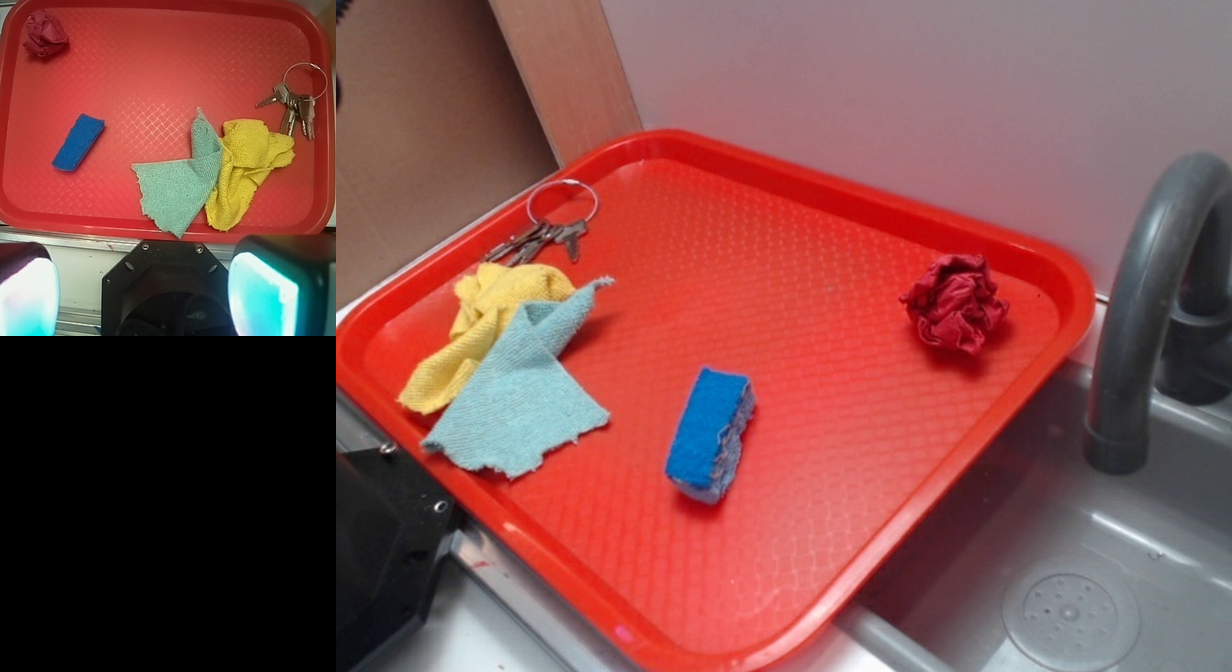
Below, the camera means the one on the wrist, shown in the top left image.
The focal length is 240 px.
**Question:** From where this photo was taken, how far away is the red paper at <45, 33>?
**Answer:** Somewhere near 23.8 cm.

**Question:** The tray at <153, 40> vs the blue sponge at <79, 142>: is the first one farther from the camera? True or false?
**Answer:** True

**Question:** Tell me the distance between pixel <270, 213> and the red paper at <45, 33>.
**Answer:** It's about 32.6 cm.

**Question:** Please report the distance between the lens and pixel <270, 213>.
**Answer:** About 28.4 cm.

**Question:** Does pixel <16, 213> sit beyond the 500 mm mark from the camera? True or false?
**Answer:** False

